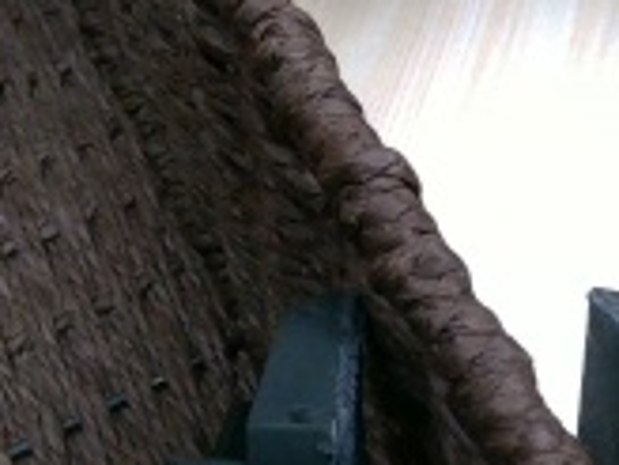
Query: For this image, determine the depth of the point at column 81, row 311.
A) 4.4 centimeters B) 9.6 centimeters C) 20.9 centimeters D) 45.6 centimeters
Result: C) 20.9 centimeters
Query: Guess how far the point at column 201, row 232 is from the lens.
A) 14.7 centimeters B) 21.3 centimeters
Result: B) 21.3 centimeters
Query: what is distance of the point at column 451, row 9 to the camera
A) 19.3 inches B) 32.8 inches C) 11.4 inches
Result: C) 11.4 inches
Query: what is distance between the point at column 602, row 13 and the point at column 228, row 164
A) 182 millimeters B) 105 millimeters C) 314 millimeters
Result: A) 182 millimeters
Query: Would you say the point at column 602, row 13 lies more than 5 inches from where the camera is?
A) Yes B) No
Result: A) Yes
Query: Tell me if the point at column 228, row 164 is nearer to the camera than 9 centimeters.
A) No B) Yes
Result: A) No
